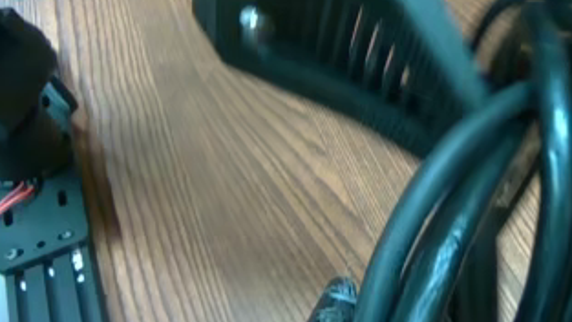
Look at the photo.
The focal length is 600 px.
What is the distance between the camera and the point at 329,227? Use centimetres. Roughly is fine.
Around 51 centimetres.
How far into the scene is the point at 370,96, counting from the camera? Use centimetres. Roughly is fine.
Around 12 centimetres.
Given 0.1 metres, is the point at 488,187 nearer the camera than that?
Yes.
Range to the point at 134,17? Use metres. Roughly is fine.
Around 0.70 metres.
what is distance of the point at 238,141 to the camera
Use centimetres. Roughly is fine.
Around 57 centimetres.
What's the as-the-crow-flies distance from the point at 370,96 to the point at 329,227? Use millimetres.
Around 399 millimetres.
